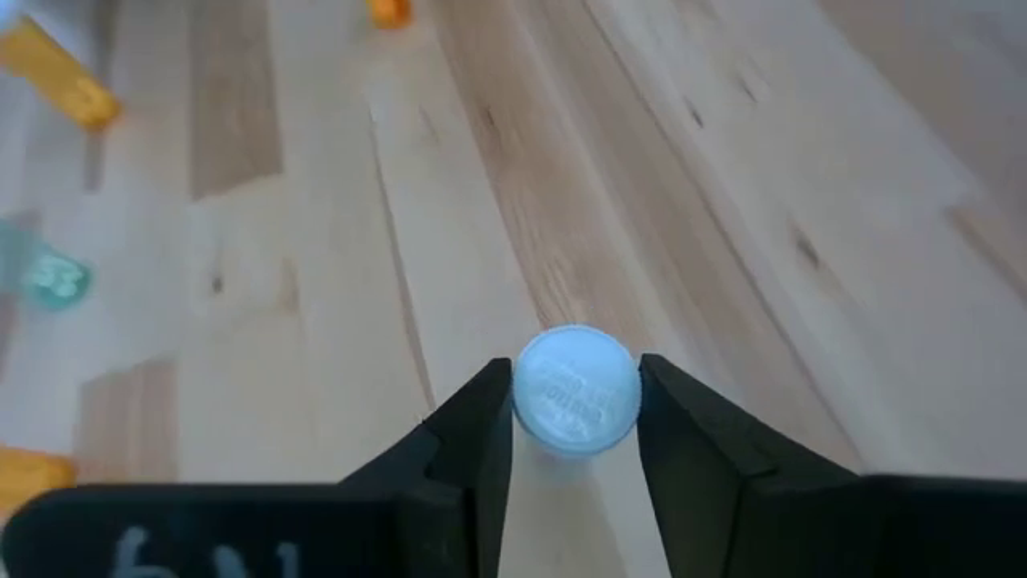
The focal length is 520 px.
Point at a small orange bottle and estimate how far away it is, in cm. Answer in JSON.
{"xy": [34, 56], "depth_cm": 23.2}
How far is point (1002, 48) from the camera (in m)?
0.219
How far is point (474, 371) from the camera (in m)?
0.183
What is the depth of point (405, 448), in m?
0.067
